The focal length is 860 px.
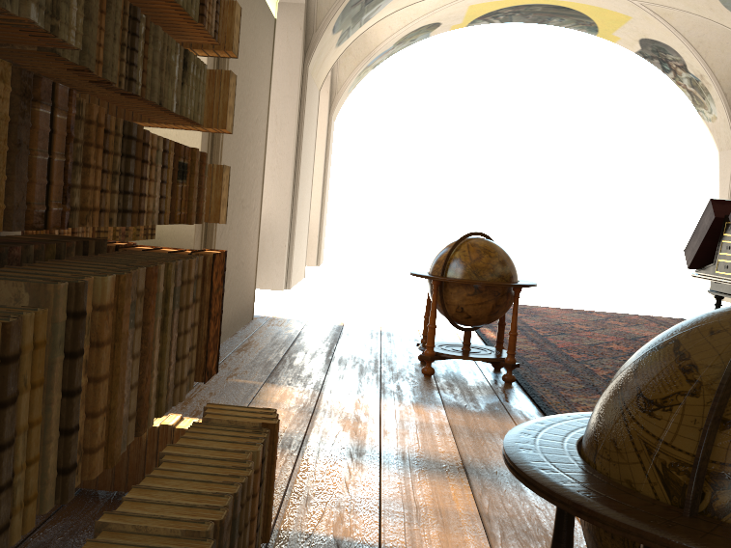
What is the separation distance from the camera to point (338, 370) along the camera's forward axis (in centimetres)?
823

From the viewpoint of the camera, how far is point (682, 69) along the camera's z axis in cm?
2393

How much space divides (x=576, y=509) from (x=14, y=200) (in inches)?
49.9

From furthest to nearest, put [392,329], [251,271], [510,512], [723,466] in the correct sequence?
[392,329] > [251,271] > [510,512] > [723,466]

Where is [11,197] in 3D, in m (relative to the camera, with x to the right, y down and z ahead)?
(-0.70, -0.15, 1.67)

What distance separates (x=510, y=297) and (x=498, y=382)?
84cm

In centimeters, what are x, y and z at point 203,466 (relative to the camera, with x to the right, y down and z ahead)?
(-58, 69, 304)

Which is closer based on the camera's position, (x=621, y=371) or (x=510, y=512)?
(x=621, y=371)

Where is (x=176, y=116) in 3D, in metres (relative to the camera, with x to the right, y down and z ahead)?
(-0.74, -0.62, 3.33)

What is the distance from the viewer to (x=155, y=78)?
2.88 metres

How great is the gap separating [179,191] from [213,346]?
1016 mm

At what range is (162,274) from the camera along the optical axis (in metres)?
2.98

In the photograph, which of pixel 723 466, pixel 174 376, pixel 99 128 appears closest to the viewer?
pixel 723 466

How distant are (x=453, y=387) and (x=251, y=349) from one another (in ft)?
7.56

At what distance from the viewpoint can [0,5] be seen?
5.10ft

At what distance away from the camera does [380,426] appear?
6.20 metres

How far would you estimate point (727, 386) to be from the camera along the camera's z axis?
170 centimetres

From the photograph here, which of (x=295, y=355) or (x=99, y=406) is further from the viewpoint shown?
(x=295, y=355)

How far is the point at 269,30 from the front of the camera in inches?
425

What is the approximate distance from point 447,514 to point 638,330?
1040 cm

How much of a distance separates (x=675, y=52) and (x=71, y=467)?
23759 millimetres

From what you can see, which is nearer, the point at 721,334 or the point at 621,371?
the point at 721,334

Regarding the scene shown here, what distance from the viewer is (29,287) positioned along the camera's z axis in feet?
6.77
